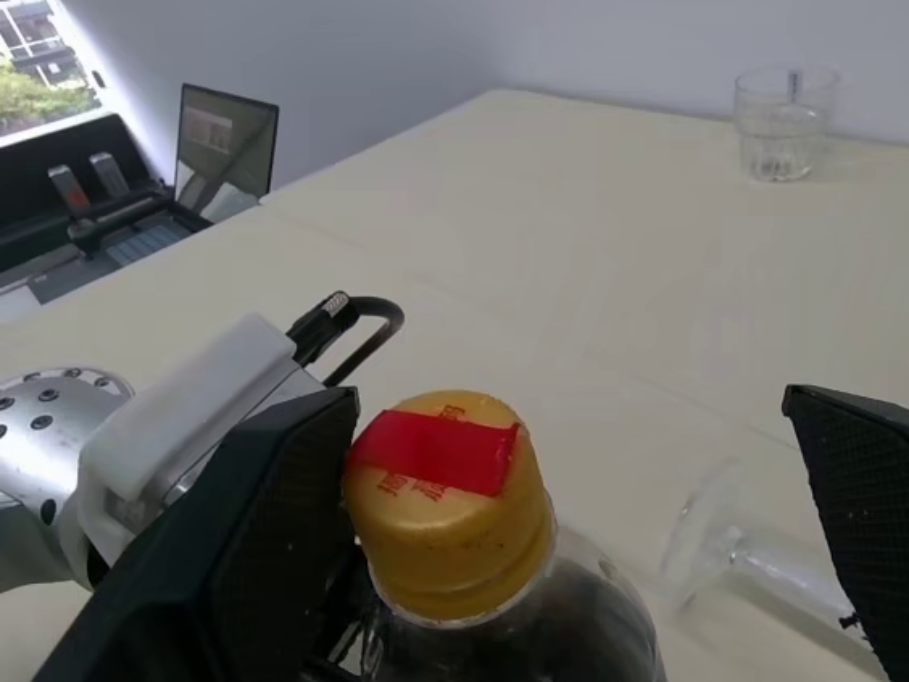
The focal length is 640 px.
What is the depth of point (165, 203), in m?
1.020
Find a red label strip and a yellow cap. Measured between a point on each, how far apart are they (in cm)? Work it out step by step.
Red label strip: pixel (442, 450), depth ≈ 9.3 cm
Yellow cap: pixel (453, 553), depth ≈ 8.4 cm
Offset in the image plane ≈ 1.2 cm
Depth offset = 9.3 - 8.4 = 0.9 cm
Distance = √(offset in the image plane² + depth offset²) = √(1.2² + 0.9²) = 1.5 cm
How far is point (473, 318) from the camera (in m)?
0.461
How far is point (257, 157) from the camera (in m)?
0.873
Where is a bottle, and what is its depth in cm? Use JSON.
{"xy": [506, 627], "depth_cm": 9.9}
